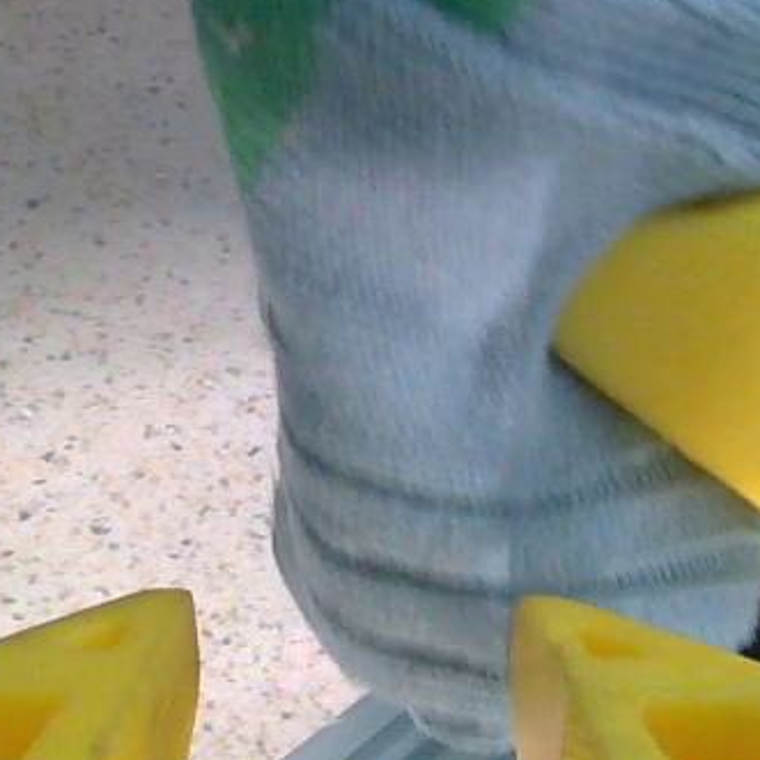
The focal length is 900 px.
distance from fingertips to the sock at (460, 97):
56 mm.
